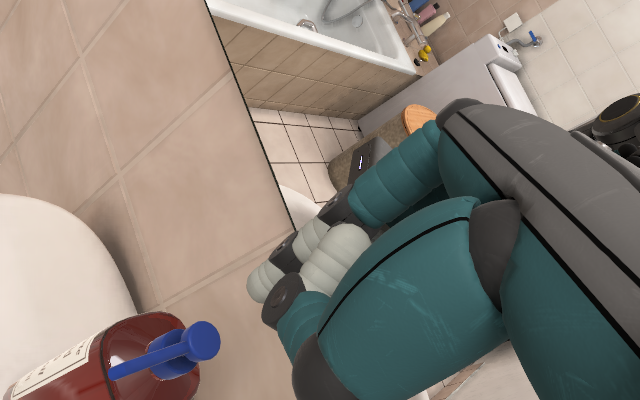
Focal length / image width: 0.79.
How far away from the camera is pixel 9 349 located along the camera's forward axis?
0.430 meters

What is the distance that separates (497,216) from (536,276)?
0.044ft

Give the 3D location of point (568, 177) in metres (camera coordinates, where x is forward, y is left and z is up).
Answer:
(0.074, -0.036, 0.003)

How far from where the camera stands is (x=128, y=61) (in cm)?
52.5

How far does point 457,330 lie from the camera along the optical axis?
0.077 meters

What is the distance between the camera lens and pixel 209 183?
462 millimetres

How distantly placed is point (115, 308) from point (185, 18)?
292 millimetres

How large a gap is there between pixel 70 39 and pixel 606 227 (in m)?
0.646

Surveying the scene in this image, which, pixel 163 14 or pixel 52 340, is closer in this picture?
pixel 52 340

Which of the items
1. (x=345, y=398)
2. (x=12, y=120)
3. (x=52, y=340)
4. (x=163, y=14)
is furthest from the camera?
(x=12, y=120)

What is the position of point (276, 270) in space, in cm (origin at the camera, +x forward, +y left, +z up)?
(14.4, 1.2, -2.0)

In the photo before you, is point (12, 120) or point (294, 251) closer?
point (294, 251)

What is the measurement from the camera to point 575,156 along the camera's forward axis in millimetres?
79

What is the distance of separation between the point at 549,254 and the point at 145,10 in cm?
51.9

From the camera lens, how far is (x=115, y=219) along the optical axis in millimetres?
555

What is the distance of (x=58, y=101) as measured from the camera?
2.012ft

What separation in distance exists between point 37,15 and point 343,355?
0.699m

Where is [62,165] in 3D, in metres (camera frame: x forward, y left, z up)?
(0.616, 0.312, 0.042)

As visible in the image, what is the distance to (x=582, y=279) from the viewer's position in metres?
0.061

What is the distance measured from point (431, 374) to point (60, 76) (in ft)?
2.111

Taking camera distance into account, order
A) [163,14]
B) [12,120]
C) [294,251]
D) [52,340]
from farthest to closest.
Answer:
[12,120]
[163,14]
[52,340]
[294,251]

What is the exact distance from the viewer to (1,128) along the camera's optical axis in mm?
710

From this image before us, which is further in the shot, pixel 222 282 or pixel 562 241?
pixel 222 282
